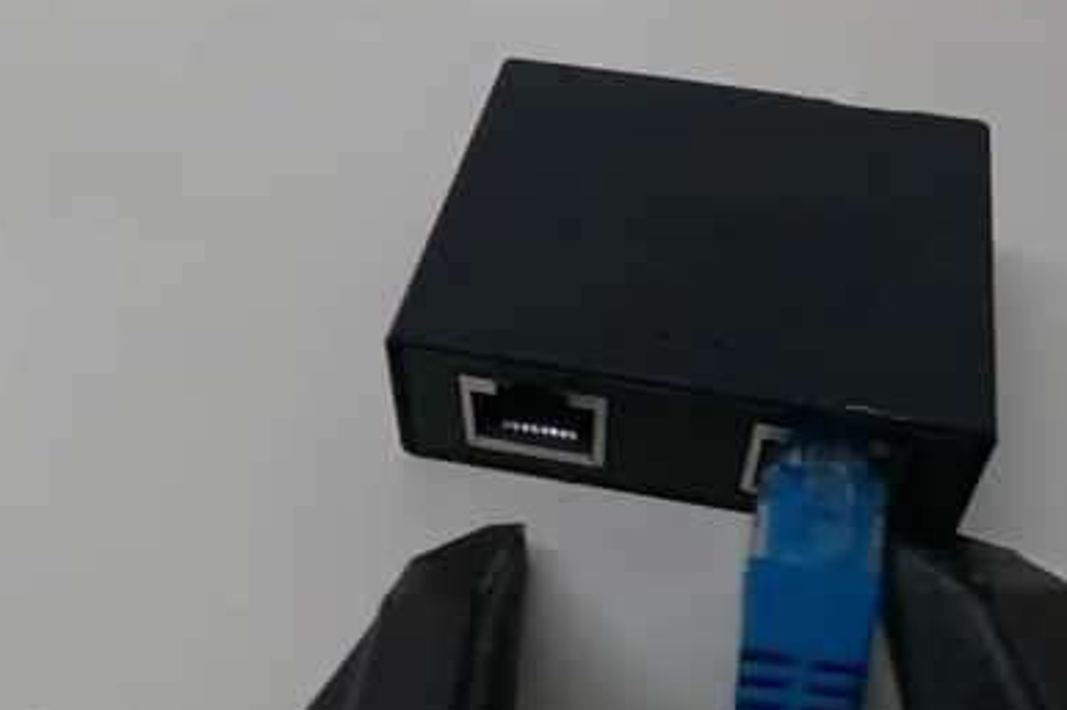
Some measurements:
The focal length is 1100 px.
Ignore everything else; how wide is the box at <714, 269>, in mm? It measures about 52 millimetres.
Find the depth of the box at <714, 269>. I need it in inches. Approximately 3.7 inches.
